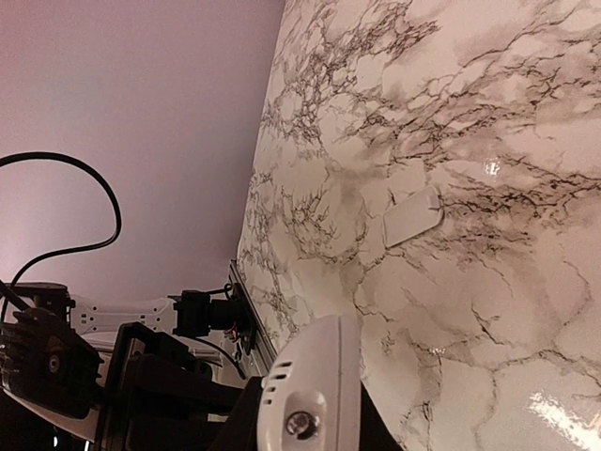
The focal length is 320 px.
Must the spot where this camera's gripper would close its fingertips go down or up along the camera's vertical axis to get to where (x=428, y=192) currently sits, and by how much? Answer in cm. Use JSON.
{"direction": "up", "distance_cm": 7.1}

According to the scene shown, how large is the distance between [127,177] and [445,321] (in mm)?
731

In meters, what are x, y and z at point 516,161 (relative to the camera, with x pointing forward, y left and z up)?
(0.137, -0.115, 0.032)

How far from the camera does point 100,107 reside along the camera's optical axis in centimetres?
63.8

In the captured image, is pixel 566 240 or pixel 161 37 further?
pixel 161 37

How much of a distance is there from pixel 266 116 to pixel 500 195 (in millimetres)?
582

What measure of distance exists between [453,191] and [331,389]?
163mm

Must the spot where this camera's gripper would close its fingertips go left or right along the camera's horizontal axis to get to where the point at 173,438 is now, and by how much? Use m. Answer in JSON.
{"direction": "left", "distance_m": 0.058}

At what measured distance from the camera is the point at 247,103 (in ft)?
2.465

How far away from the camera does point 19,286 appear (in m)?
0.359

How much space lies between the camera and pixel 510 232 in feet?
0.454

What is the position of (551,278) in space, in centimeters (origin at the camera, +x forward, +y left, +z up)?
(11.2, -11.7, -2.5)

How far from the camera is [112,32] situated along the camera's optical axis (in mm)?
606

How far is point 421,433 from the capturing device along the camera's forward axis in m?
0.167

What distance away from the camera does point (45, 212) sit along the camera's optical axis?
25.06 inches

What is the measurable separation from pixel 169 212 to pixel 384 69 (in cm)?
62.6

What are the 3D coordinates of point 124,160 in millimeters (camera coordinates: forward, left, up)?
(684, 398, 148)

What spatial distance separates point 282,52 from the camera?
1.994 feet

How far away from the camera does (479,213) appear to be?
0.159 metres

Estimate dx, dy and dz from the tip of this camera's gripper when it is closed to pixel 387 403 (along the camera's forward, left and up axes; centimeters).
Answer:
(11.2, -6.7, -8.1)

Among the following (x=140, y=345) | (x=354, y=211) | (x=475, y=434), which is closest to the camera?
(x=475, y=434)

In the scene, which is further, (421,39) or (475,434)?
(421,39)

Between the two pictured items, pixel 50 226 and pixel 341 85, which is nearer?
pixel 341 85

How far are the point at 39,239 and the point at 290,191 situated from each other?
667mm

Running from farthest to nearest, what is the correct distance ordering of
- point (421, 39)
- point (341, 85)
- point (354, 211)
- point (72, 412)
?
1. point (341, 85)
2. point (354, 211)
3. point (421, 39)
4. point (72, 412)

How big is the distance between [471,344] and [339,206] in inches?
7.63

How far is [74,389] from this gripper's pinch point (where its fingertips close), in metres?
0.094
